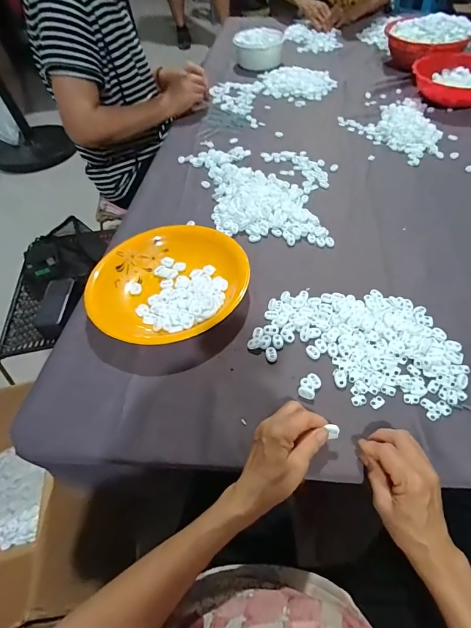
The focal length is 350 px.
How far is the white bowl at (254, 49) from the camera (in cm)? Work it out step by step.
Opposite edges: (232, 41), (283, 41)
Real size ≈ 16.9 cm
Size in pixels = 283 - 232 = 51 px
Depth = focal length × real size / size in pixels = 350 × 16.9 / 51 = 116.0 cm
